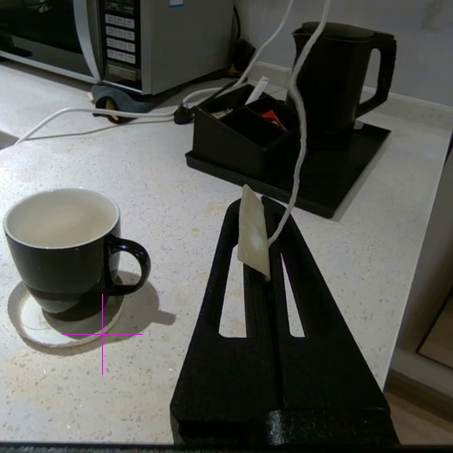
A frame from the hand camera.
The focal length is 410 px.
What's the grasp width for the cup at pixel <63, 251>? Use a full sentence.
The breadth of the cup at pixel <63, 251> is about 9.2 cm.

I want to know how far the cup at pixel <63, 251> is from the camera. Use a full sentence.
From where the picture was taken, the cup at pixel <63, 251> is about 31.4 cm away.

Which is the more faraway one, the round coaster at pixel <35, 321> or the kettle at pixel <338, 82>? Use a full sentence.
When the round coaster at pixel <35, 321> and the kettle at pixel <338, 82> are compared by camera distance, the farther is the kettle.

